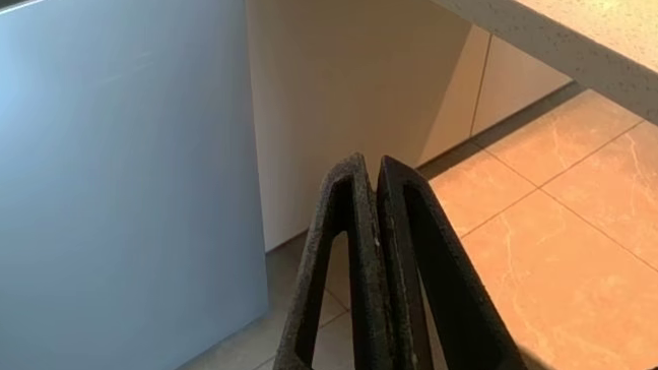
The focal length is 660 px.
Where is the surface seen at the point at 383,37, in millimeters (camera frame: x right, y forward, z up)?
(95, 1170, 261)

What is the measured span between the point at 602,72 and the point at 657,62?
0.04 m

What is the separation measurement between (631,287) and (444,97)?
1.825ft

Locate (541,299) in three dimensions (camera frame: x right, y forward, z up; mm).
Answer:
(437, 1349, -236)

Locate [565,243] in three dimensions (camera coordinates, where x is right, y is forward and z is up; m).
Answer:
(0.521, 1.452, -0.130)

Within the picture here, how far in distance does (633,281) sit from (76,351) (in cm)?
109.9

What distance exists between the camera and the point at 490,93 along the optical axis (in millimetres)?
1510

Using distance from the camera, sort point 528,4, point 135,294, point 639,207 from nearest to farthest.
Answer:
point 528,4
point 135,294
point 639,207

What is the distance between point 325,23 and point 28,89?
49.3cm

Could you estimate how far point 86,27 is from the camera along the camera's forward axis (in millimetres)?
724

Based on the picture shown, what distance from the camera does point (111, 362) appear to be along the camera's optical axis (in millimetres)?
1074

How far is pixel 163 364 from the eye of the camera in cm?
117.5

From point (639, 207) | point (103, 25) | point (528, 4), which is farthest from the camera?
point (639, 207)

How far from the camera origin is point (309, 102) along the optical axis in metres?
1.14

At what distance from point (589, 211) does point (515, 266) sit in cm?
25.2

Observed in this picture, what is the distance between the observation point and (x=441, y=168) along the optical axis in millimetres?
1623

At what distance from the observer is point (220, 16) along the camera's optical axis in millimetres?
833

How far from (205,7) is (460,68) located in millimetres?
710

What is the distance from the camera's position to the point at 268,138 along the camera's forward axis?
44.57 inches

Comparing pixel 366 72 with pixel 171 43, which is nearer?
pixel 171 43

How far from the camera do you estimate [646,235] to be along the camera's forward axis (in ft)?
4.81

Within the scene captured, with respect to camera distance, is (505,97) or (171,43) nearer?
(171,43)
